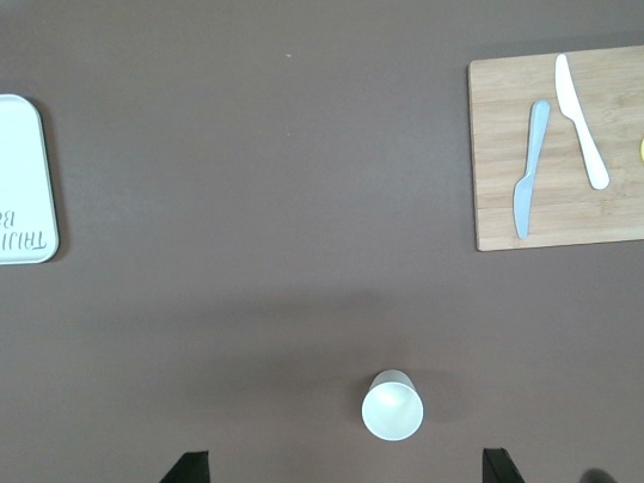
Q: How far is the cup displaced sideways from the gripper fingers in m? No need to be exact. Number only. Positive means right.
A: 0.04
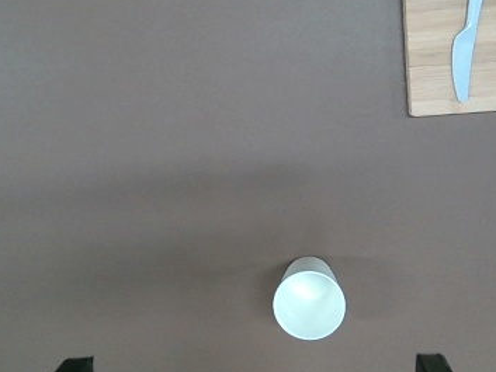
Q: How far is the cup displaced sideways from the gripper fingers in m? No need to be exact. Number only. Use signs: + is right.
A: 0.03
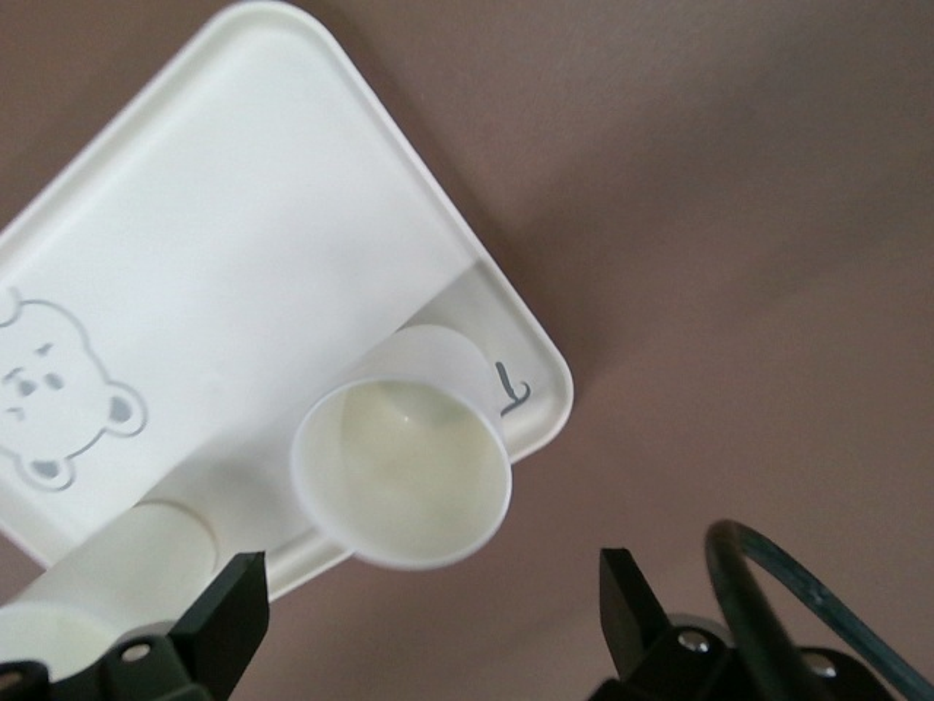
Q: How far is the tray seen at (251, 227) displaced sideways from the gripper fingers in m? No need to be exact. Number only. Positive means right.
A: -0.08
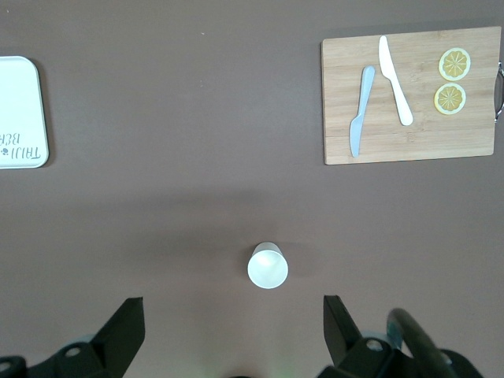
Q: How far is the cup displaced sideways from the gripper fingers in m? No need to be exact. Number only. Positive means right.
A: 0.04
